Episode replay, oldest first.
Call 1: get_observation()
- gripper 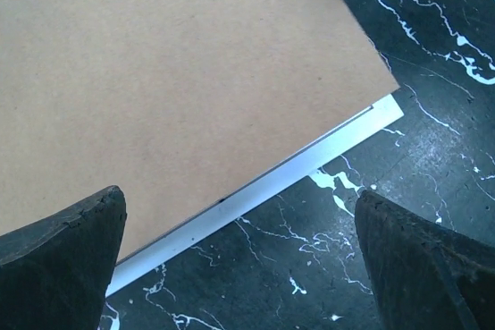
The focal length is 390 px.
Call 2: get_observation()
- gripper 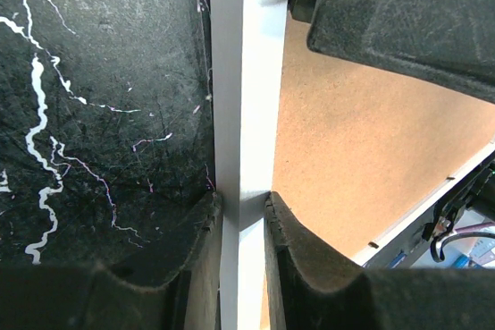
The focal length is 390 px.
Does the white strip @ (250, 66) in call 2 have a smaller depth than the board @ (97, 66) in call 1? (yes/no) yes
